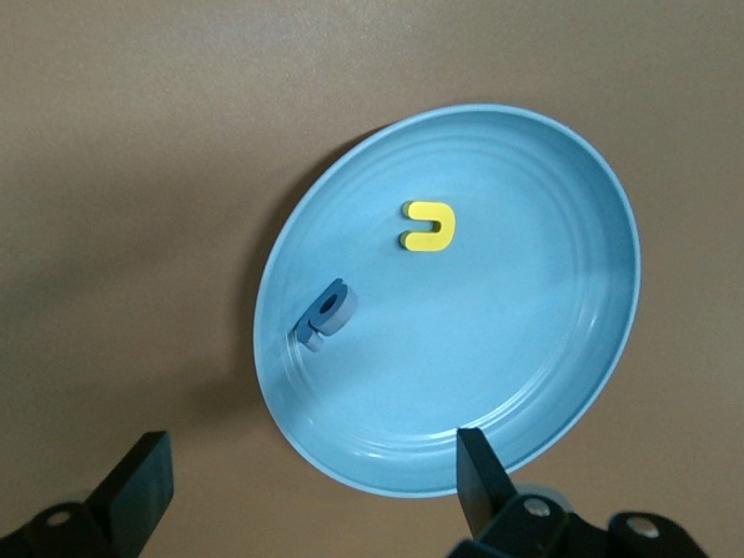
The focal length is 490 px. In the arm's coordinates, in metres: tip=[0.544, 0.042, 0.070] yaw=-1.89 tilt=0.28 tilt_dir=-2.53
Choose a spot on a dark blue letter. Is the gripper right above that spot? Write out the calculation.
Dark blue letter: at (326, 316)
Spot straight below the gripper: (291, 353)
Offset right in the image ~ 0.015 m
Offset up in the image ~ 0.021 m
Image right, in the arm's axes = (cos(yaw), sin(yaw)) = (cos(-1.89), sin(-1.89)) = (-0.314, -0.949)
Image up, in the arm's axes = (-sin(yaw), cos(yaw)) = (0.949, -0.314)
Move = offset right * image right + offset up * image up = 0.015 * (-0.314, -0.949) + 0.021 * (0.949, -0.314) = (0.015, -0.021) m
New position = tip + move = (0.544, 0.042) + (0.015, -0.021) = (0.559, 0.021) m
Distance to move = sqrt(0.015**2 + (-0.021)**2) = 0.026 m
Lined up (within 0.02 m)? 0.026 >= 0.02, so no
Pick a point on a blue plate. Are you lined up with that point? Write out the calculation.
Blue plate: at (568, 371)
Spot straight below the gripper: (291, 353)
Offset right in the image ~ 0.152 m
Offset up in the image ~ -0.031 m
Image right, in the arm's axes = (cos(yaw), sin(yaw)) = (cos(-1.89), sin(-1.89)) = (-0.314, -0.949)
Image up, in the arm's axes = (-sin(yaw), cos(yaw)) = (0.949, -0.314)
Move = offset right * image right + offset up * image up = 0.152 * (-0.314, -0.949) + (-0.031) * (0.949, -0.314) = (-0.077, -0.135) m
New position = tip + move = (0.544, 0.042) + (-0.077, -0.135) = (0.467, -0.093) m
Distance to move = sqrt((-0.077)**2 + (-0.135)**2) = 0.155 m
Lined up (within 0.02 m)? 0.155 >= 0.02, so no
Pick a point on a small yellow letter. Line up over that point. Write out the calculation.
Small yellow letter: at (446, 226)
Spot straight below the gripper: (291, 353)
Offset right in the image ~ 0.076 m
Offset up in the image ~ 0.055 m
Image right, in the arm's axes = (cos(yaw), sin(yaw)) = (cos(-1.89), sin(-1.89)) = (-0.314, -0.949)
Image up, in the arm's axes = (-sin(yaw), cos(yaw)) = (0.949, -0.314)
Move = offset right * image right + offset up * image up = 0.076 * (-0.314, -0.949) + 0.055 * (0.949, -0.314) = (0.028, -0.089) m
New position = tip + move = (0.544, 0.042) + (0.028, -0.089) = (0.572, -0.047) m
Distance to move = sqrt(0.028**2 + (-0.089)**2) = 0.093 m
Already lined up (within 0.02 m)? 0.093 >= 0.02, so no
